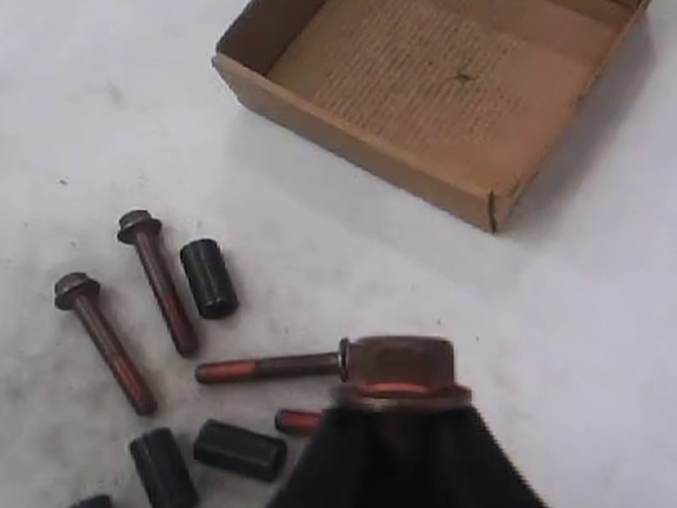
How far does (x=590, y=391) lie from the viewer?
330 mm

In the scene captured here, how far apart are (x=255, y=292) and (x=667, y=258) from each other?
184 mm

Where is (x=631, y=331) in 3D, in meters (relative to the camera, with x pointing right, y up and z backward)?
(0.124, -0.033, -0.336)

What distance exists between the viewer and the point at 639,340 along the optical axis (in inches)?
13.15

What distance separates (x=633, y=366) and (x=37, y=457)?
255 millimetres

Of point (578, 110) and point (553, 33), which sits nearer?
point (578, 110)

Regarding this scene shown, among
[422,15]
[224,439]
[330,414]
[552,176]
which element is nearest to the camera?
[330,414]

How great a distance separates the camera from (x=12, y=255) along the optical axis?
1.319ft

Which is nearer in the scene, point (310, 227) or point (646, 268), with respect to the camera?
point (646, 268)

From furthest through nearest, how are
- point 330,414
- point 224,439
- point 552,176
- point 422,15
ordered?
1. point 422,15
2. point 552,176
3. point 224,439
4. point 330,414

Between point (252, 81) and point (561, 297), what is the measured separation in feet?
0.555

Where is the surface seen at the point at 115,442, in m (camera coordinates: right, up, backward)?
(-0.095, -0.080, -0.358)

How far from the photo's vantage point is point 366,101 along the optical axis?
0.399 meters

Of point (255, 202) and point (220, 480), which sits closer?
point (220, 480)

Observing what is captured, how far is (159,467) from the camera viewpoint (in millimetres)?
336

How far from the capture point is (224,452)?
1.095 ft

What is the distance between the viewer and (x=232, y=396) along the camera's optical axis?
1.170 feet

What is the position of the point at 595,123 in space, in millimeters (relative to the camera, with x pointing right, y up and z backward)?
(122, 62, -377)

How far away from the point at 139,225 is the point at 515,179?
0.172m

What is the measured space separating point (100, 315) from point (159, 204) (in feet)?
0.198

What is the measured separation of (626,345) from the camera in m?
0.334

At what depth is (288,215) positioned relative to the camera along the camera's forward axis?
15.15 inches
